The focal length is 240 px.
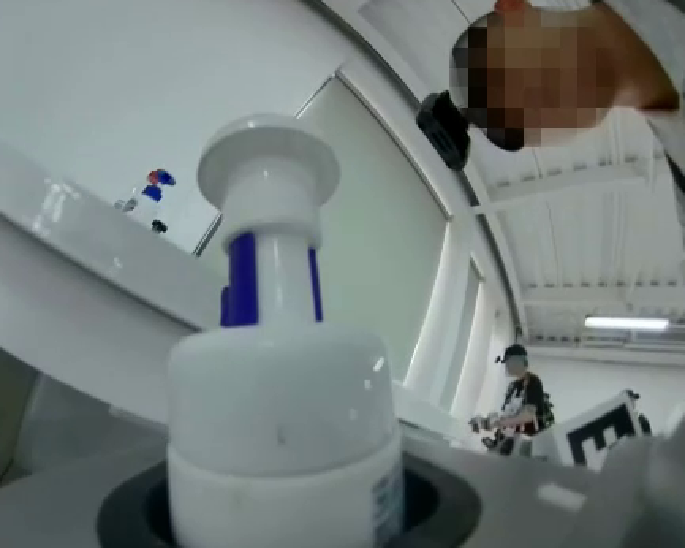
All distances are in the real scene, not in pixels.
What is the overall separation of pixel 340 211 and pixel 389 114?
961 millimetres

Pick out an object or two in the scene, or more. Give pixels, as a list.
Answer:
- white pump bottle [280, 444]

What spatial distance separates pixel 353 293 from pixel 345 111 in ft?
3.635

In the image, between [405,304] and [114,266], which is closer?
[114,266]

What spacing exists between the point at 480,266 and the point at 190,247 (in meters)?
2.839

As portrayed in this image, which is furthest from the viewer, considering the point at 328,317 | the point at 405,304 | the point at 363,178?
the point at 405,304

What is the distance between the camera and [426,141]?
5.635ft

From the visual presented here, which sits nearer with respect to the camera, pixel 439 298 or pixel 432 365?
pixel 432 365

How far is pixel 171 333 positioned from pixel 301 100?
1120 mm

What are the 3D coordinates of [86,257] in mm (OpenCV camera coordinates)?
(-169, -19, 105)

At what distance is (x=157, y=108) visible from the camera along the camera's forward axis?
0.530m

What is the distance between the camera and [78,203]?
100 mm

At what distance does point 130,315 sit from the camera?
132 mm

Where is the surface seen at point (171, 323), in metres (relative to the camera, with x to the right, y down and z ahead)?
(-0.133, 0.037, 0.153)

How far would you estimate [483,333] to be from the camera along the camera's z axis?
2.724 metres

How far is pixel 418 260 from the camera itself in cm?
175.7

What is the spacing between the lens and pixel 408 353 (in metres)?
1.612

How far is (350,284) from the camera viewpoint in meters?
1.248
